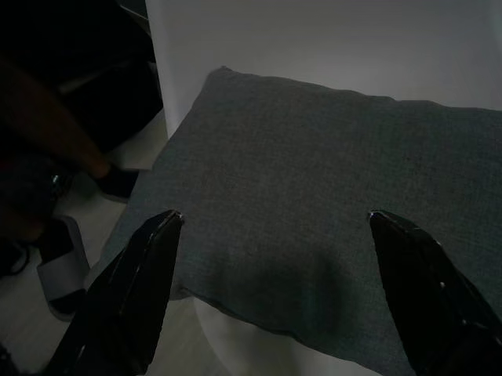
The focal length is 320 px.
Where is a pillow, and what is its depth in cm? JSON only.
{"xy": [314, 203], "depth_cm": 23.8}
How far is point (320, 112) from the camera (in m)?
0.275
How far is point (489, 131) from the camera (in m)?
0.247
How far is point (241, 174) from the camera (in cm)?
26.2
